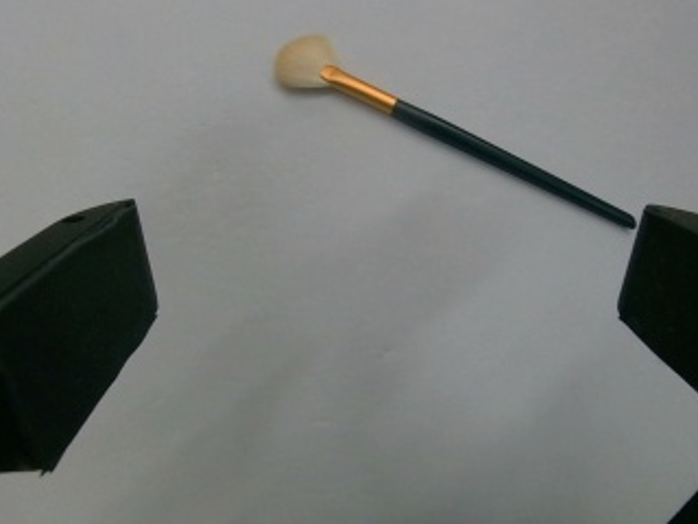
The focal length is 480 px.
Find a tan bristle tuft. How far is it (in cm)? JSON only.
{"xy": [306, 53], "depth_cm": 20.9}
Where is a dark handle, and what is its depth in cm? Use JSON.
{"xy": [408, 114], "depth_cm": 19.9}
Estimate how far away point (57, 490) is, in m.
0.150
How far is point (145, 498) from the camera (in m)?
0.151
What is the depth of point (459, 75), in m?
0.213
